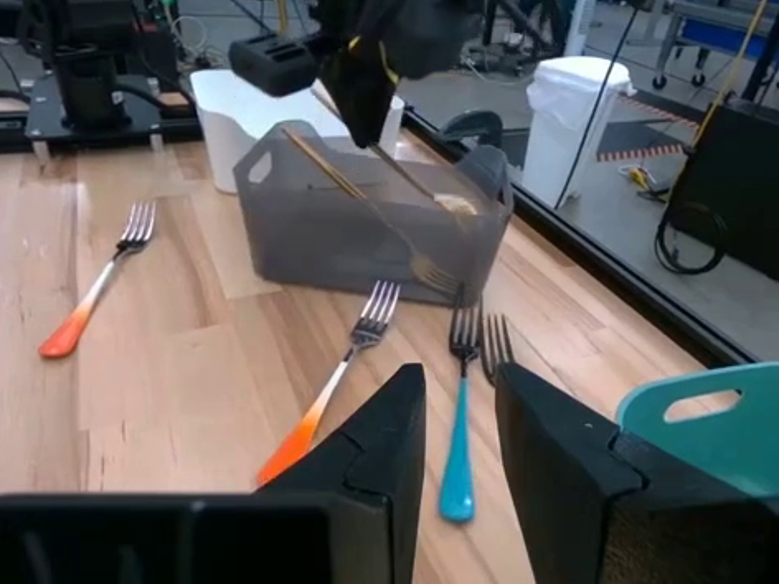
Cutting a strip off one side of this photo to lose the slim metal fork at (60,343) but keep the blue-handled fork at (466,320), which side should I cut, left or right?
left
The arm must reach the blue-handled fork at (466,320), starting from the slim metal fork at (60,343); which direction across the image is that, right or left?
right
